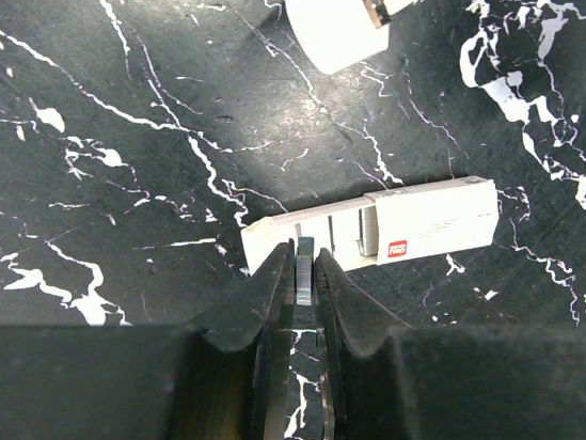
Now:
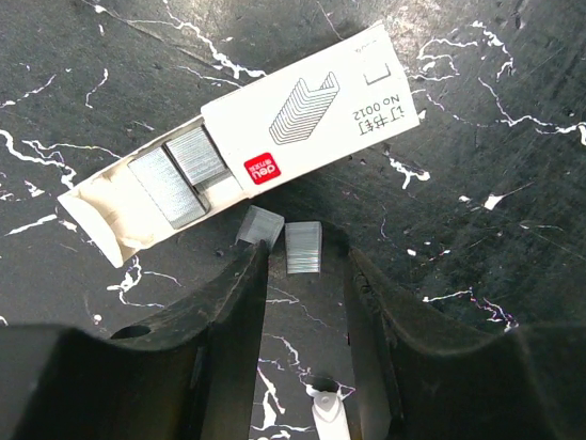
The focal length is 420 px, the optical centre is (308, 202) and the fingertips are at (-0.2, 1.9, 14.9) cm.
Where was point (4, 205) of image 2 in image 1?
[180, 222]
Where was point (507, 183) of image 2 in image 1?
[502, 285]
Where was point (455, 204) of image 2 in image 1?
[470, 292]
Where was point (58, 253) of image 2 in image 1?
[200, 269]
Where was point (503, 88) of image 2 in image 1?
[520, 227]
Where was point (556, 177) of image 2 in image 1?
[527, 288]
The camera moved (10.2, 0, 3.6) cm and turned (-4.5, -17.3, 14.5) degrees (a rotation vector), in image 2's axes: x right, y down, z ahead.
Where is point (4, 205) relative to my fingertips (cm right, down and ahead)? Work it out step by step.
In image 1: (180, 222)
Lens distortion: small
Corrected for the turn = (180, 222) rotated by (4.5, 17.3, -14.5) degrees = (314, 203)
Disparity in x = 314 − 4 = 310 px
Pixels from centre = 314 − 308 = 6 px
Depth = (focal length × move right − pixels from centre × move ahead) / disparity = (420 × 10.2 − 6 × 3.6) / 310 = (4284 − 21.6) / 310 = 4262.4 / 310 = 13.7 cm
Right of the camera = (x − centre x) × depth / focal length = (4 − 308) × 13.7 / 420 = -9.9 cm
Down from the camera = (y − centre y) × depth / focal length = (205 − 202) × 13.7 / 420 = 0.1 cm
Offset = (right, down, depth) − fingertips = (-9.9, 0.1, 13.7) − (-0.2, 1.9, 14.9) = (-9.7, -1.8, -1.2) cm
If I closed now, would that point be between the fingertips? no
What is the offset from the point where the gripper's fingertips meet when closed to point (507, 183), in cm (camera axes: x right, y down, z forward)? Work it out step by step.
In image 1: (502, 285)
Lens distortion: small
Corrected for the turn = (502, 285) rotated by (4.5, 17.3, -14.5) degrees = (698, 186)
Disparity in x = 698 − 507 = 191 px
Pixels from centre = 698 − 308 = 390 px
Depth = (focal length × move right − pixels from centre × move ahead) / disparity = (420 × 10.2 − 390 × 3.6) / 191 = (4284 − 1404) / 191 = 2880 / 191 = 15.1 cm
Right of the camera = (x − centre x) × depth / focal length = (507 − 308) × 15.1 / 420 = 7.2 cm
Down from the camera = (y − centre y) × depth / focal length = (183 − 202) × 15.1 / 420 = -0.7 cm
Offset = (right, down, depth) − fingertips = (7.2, -0.7, 15.1) − (-0.2, 1.9, 14.9) = (7.4, -2.6, 0.2) cm
If I closed now, would that point be between the fingertips? no
